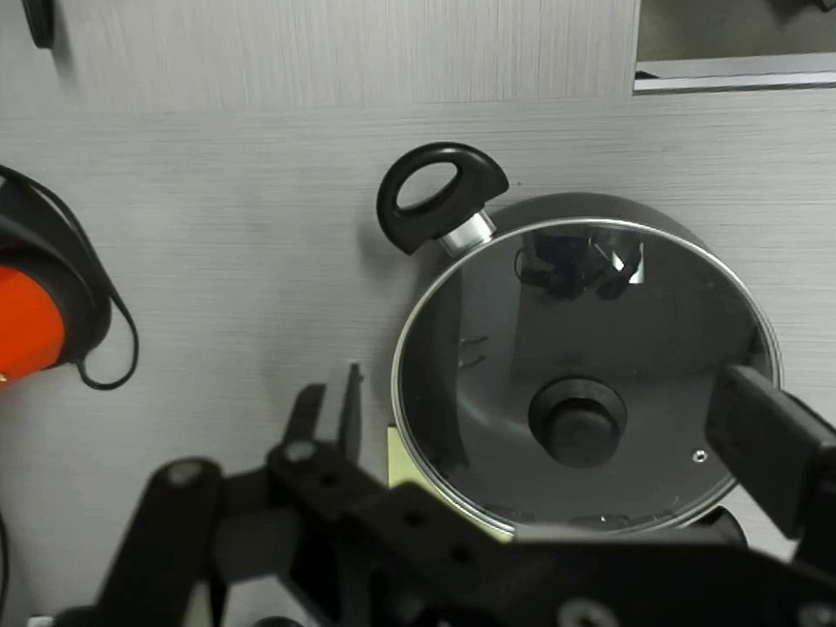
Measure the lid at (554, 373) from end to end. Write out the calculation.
Real size: about 24.7 cm
Edges: (394, 372), (774, 375)
Size in pixels = sqrt((774 - 394)^2 + (375 - 372)^2) = 380 px
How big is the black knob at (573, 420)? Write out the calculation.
Real size: about 5.7 cm
Edges: (531, 404), (619, 438)
Size in pixels = sqrt((619 - 531)^2 + (438 - 404)^2) = 94 px
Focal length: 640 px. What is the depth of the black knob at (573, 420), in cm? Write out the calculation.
Distance = focal length * real size / size in pixels = 640 * 5.7 / 94 = 38.8 cm
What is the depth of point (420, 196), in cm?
52.2
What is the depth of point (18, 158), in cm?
57.9
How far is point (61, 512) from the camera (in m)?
0.751
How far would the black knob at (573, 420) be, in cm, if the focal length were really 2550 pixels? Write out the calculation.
Distance = focal length * real size / size in pixels = 2550 * 5.7 / 94 = 154.6 cm
